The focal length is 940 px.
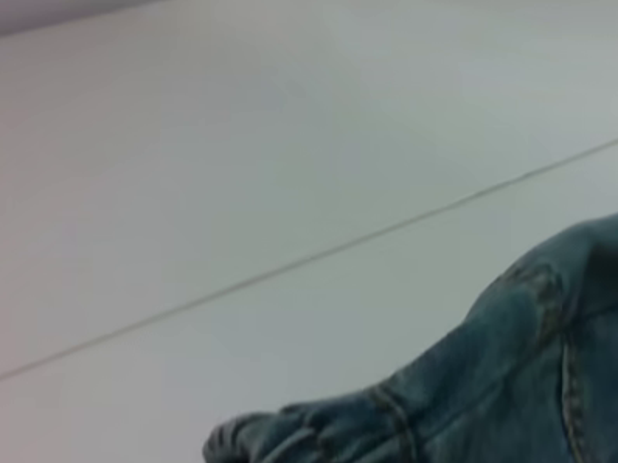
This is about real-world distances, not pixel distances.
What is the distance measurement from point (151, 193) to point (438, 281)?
0.660 ft

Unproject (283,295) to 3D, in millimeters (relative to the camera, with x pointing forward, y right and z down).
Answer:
(424, -12, 29)

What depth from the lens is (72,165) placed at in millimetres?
602

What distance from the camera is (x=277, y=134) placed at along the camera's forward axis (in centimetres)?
61.3

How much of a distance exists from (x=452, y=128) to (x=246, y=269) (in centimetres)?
19.9

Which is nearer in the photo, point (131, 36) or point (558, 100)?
point (558, 100)

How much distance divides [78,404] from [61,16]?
0.669 meters

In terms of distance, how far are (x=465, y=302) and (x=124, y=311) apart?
0.152 m

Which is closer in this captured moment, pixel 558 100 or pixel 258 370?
pixel 258 370

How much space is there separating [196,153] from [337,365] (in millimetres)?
263

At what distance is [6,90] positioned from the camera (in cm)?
76.8

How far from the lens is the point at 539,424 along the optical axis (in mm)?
286

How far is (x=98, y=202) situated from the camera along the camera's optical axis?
0.544 meters

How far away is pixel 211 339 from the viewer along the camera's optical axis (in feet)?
1.307

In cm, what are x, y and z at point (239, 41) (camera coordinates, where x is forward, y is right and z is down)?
(82.4, -5.8, -16.2)

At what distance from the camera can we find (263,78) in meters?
0.724

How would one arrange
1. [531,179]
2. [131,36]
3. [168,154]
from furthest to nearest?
[131,36], [168,154], [531,179]

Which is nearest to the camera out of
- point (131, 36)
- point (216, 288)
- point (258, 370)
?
point (258, 370)

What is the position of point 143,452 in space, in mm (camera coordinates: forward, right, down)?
(335, -59, 79)

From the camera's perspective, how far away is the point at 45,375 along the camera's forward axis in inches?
15.31

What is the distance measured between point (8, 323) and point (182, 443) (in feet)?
0.439

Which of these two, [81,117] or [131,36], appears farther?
[131,36]

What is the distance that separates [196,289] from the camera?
17.31 inches
